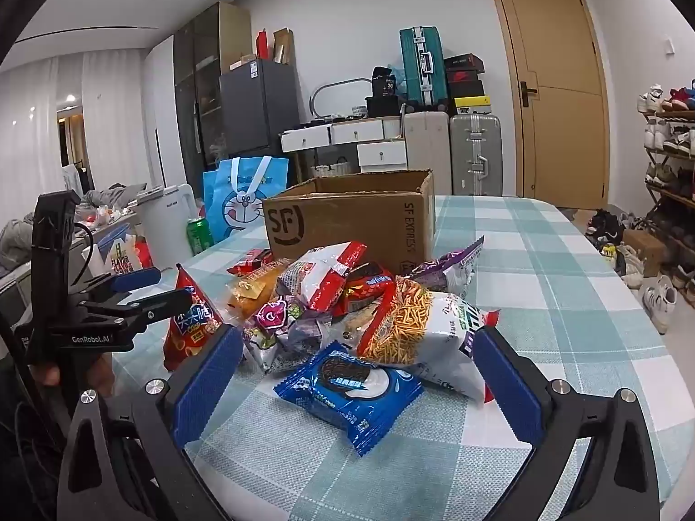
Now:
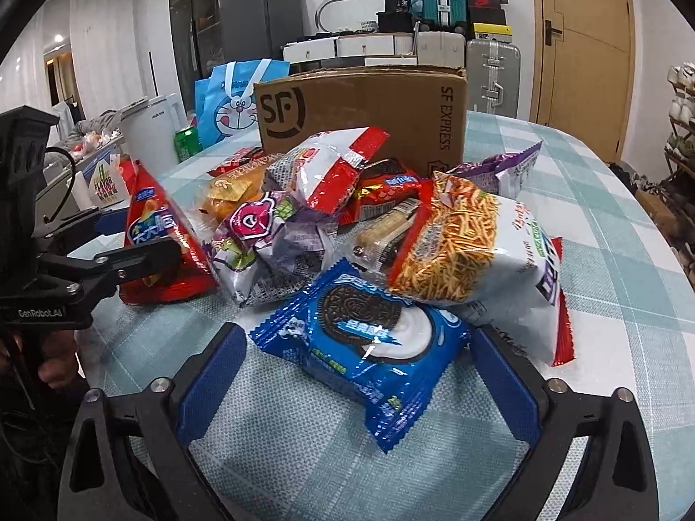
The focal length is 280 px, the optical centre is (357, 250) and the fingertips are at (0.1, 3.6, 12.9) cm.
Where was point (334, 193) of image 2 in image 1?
[327, 295]
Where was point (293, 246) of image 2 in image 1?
[301, 334]
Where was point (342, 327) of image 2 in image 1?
[333, 382]
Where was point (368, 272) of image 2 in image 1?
[353, 349]
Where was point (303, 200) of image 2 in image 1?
[306, 302]
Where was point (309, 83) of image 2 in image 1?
[305, 204]
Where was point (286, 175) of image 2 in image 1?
[293, 283]
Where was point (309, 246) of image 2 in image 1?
[311, 333]
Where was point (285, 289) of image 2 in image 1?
[296, 362]
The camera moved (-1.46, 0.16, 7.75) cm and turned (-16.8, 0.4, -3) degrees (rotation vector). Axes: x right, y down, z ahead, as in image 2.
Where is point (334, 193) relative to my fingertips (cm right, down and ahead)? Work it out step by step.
Same point in image 1: (327, 295)
Lens distortion: too large to triangulate
Depth ≈ 16.4 cm
Right of the camera = (x − centre x) × depth / focal length = (334 − 357) × 16.4 / 280 = -1.3 cm
Down from the camera = (y − centre y) × depth / focal length = (193 − 250) × 16.4 / 280 = -3.3 cm
From the fingertips = (right, down, depth) − fingertips = (-1.3, -3.3, 16.4) − (0.1, 3.6, 12.9) = (-1.4, -6.9, 3.5) cm
Would closing now pinch that exact spot? no
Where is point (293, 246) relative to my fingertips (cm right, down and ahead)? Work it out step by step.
Same point in image 1: (301, 334)
Lens distortion: small
Corrected for the turn = (301, 334) rotated by (16.8, -0.4, 3) degrees = (299, 247)
Shift in x = 299 − 293 = 6 px, too small to triangulate
Depth ≈ 13.6 cm
Right of the camera = (x − centre x) × depth / focal length = (293 − 357) × 13.6 / 280 = -3.1 cm
Down from the camera = (y − centre y) × depth / focal length = (246 − 250) × 13.6 / 280 = -0.2 cm
From the fingertips = (right, down, depth) − fingertips = (-3.1, -0.2, 13.6) − (0.1, 3.6, 12.9) = (-3.2, -3.8, 0.7) cm
Would closing now pinch that exact spot? no
